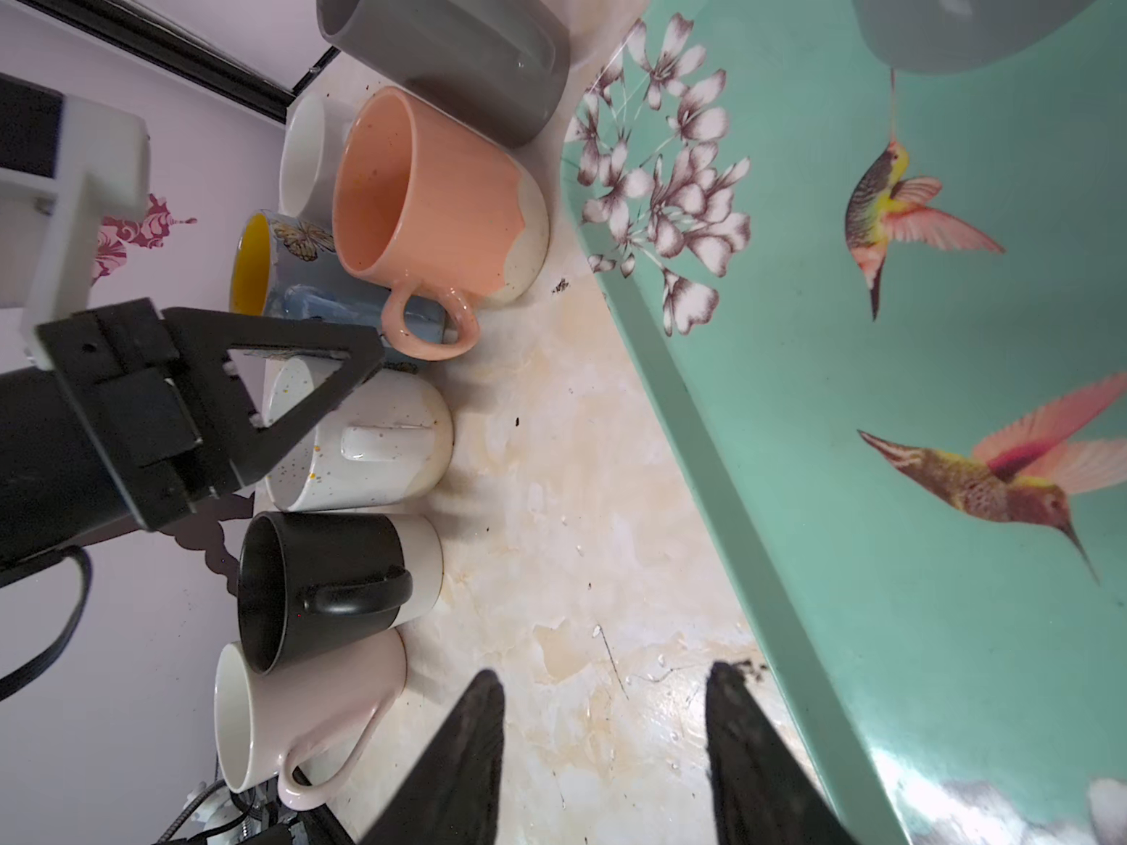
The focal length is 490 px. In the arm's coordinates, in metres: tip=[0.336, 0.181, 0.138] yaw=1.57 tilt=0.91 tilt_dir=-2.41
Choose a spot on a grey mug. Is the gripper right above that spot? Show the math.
Grey mug: at (451, 59)
Going straight down, the gripper lands at: (804, 595)
Gap right in the picture: about -0.134 m
Gap up in the picture: about 0.244 m
Picture right, in the arm's axes = (cos(yaw), sin(yaw)) = (cos(1.57), sin(1.57)) = (0.001, 1.000)
Picture up, in the arm's axes = (-sin(yaw), cos(yaw)) = (-1.000, 0.001)
Move = gap right * picture right + gap up * picture up = -0.134 * (0.001, 1.000) + 0.244 * (-1.000, 0.001) = (-0.244, -0.134) m
New position = tip + move = (0.336, 0.181) + (-0.244, -0.134) = (0.092, 0.047) m
Distance to move = sqrt((-0.244)^2 + (-0.134)^2) = 0.278 m
Lined up (within 0.02 m)? 0.278 >= 0.02, so no
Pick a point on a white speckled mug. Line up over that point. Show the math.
White speckled mug: at (368, 444)
Going straight down, the gripper lands at: (804, 595)
Gap right in the picture: about -0.213 m
Gap up in the picture: about 0.064 m
Picture right, in the arm's axes = (cos(yaw), sin(yaw)) = (cos(1.57), sin(1.57)) = (0.001, 1.000)
Picture up, in the arm's axes = (-sin(yaw), cos(yaw)) = (-1.000, 0.001)
Move = gap right * picture right + gap up * picture up = -0.213 * (0.001, 1.000) + 0.064 * (-1.000, 0.001) = (-0.064, -0.213) m
New position = tip + move = (0.336, 0.181) + (-0.064, -0.213) = (0.272, -0.032) m
Distance to move = sqrt((-0.064)^2 + (-0.213)^2) = 0.222 m
Lined up already (within 0.02 m)? 0.222 >= 0.02, so no
